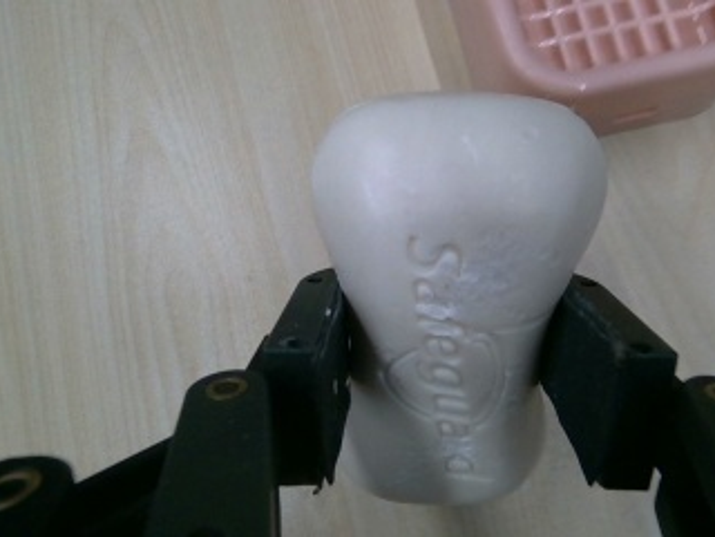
I want to know how far the surface at column 220, row 88 is from the camera.
about 17.2 centimeters

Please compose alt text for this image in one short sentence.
A black gripper holds a white bar of soap over a light wood-grain surface, near a pink plastic item.

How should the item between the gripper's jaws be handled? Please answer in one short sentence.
It should be held firmly but gently at its narrow middle, as its smooth surface may slip or be marked by excessive pressure.

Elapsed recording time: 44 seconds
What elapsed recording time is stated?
44 seconds

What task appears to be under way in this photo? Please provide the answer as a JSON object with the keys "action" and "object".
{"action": "gripping", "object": "bar of soap"}

